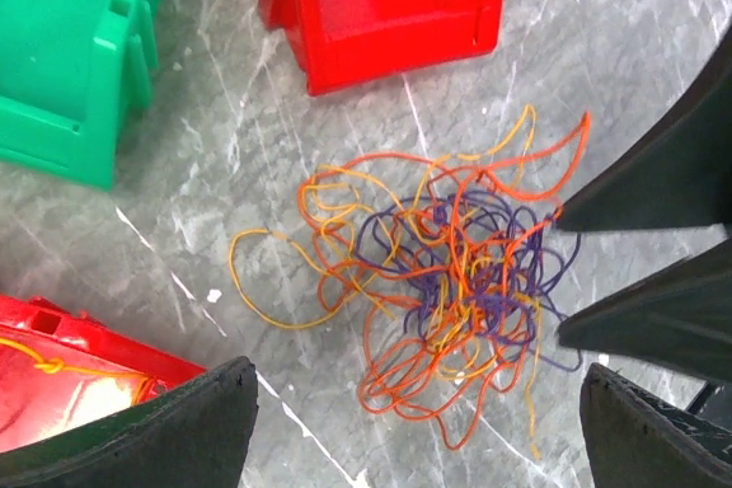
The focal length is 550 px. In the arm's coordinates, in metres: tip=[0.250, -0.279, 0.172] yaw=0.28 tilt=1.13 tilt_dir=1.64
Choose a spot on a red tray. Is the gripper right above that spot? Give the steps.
Red tray: pixel (40, 404)
Where the gripper would land: (312, 392)
Gap right in the image ~ -0.121 m
Gap up in the image ~ -0.009 m
Image right, in the arm's axes = (cos(yaw), sin(yaw)) = (cos(0.28), sin(0.28)) = (0.961, 0.276)
Image up, in the arm's axes = (-sin(yaw), cos(yaw)) = (-0.276, 0.961)
Move = gap right * image right + gap up * image up = -0.121 * (0.961, 0.276) + (-0.009) * (-0.276, 0.961) = (-0.114, -0.042) m
Target = tip + move = (0.250, -0.279) + (-0.114, -0.042) = (0.136, -0.321) m
Distance to move = sqrt((-0.114)**2 + (-0.042)**2) = 0.121 m
Lined up (within 0.02 m)? 0.121 >= 0.02, so no
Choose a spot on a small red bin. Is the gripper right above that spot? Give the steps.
Small red bin: pixel (361, 40)
Where the gripper would land: (312, 392)
Gap right in the image ~ 0.006 m
Gap up in the image ~ 0.176 m
Image right, in the arm's axes = (cos(yaw), sin(yaw)) = (cos(0.28), sin(0.28)) = (0.961, 0.276)
Image up, in the arm's axes = (-sin(yaw), cos(yaw)) = (-0.276, 0.961)
Move = gap right * image right + gap up * image up = 0.006 * (0.961, 0.276) + 0.176 * (-0.276, 0.961) = (-0.043, 0.171) m
Target = tip + move = (0.250, -0.279) + (-0.043, 0.171) = (0.207, -0.108) m
Distance to move = sqrt((-0.043)**2 + 0.171**2) = 0.176 m
Lined up (within 0.02 m)? 0.176 >= 0.02, so no
